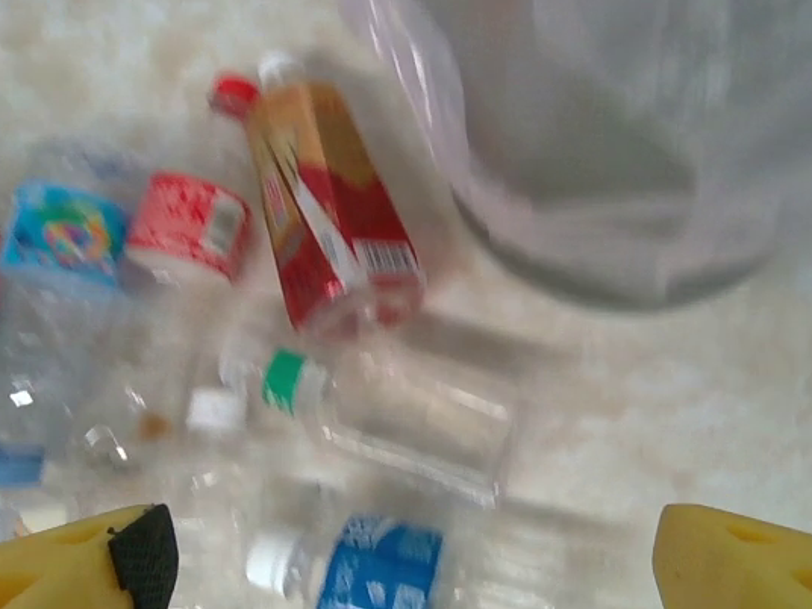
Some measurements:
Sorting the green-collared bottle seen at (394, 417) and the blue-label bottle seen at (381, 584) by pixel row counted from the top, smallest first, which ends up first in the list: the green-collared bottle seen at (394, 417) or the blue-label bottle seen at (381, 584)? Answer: the green-collared bottle
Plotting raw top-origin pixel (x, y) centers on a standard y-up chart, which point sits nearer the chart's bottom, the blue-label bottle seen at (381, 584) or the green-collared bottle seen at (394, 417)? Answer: the green-collared bottle
